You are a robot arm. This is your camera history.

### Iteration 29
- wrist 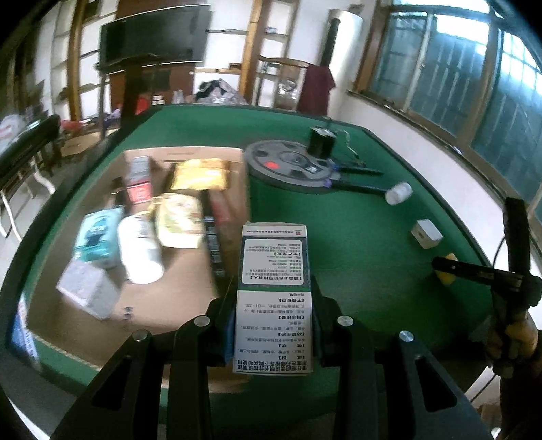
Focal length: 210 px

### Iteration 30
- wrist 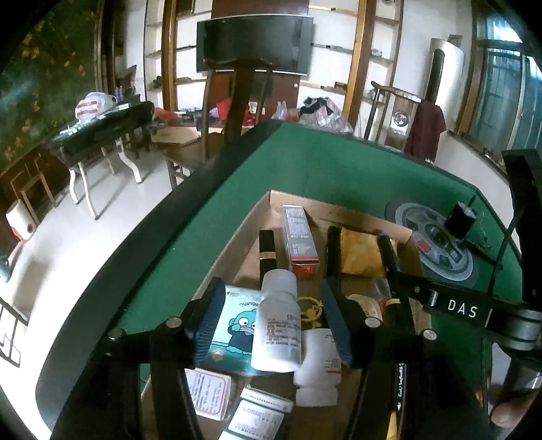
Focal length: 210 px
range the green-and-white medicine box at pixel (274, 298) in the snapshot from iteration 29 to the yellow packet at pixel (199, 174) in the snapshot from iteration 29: 212 mm
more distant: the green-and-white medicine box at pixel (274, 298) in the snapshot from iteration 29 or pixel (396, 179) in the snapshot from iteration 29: pixel (396, 179) in the snapshot from iteration 29
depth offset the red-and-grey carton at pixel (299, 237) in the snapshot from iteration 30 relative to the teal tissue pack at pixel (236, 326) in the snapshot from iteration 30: 68 mm
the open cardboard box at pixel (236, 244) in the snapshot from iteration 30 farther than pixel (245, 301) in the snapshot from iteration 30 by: 42 mm
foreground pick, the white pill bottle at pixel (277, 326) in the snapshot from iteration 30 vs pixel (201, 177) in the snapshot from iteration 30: the white pill bottle at pixel (277, 326) in the snapshot from iteration 30
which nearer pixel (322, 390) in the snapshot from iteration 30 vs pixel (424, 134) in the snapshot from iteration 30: pixel (322, 390) in the snapshot from iteration 30
